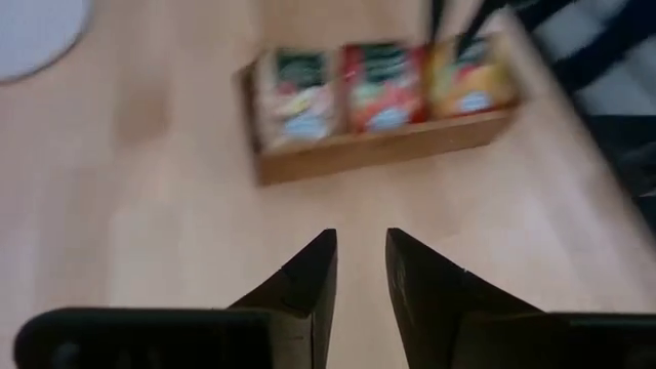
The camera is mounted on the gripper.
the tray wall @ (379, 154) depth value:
29.1 centimeters
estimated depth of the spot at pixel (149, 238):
25.5 centimeters
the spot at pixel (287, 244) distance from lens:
26.7 centimeters
